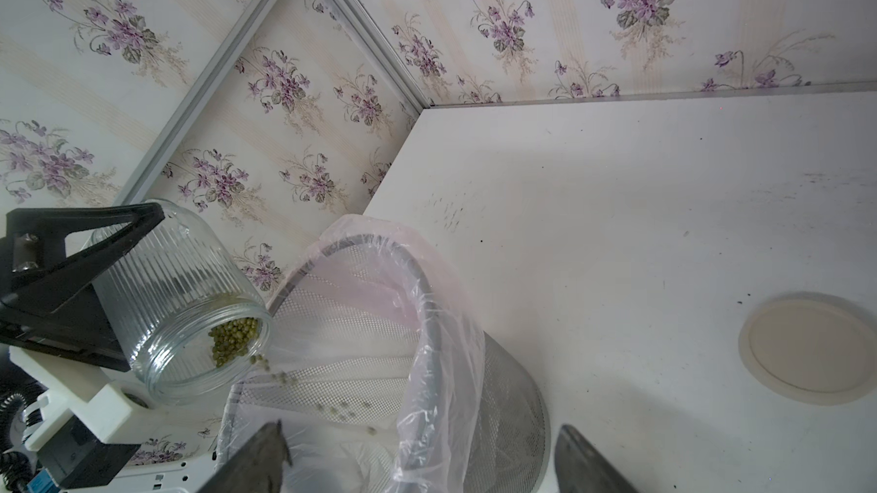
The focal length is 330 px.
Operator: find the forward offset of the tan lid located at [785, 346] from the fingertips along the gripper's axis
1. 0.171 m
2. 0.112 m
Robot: 1
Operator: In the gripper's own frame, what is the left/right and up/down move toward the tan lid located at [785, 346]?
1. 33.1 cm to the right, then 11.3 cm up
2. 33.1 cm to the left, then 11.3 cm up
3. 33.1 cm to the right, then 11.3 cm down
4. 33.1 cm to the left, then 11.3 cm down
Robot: 3
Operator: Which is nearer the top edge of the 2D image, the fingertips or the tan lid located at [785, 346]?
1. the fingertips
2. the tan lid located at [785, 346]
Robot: 2
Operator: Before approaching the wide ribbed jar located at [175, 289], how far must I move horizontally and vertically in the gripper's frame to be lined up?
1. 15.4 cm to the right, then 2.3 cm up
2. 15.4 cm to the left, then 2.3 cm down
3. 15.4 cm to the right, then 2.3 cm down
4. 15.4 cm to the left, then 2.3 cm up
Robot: 2
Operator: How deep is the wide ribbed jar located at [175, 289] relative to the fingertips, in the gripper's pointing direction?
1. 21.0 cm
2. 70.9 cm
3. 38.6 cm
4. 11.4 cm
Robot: 4
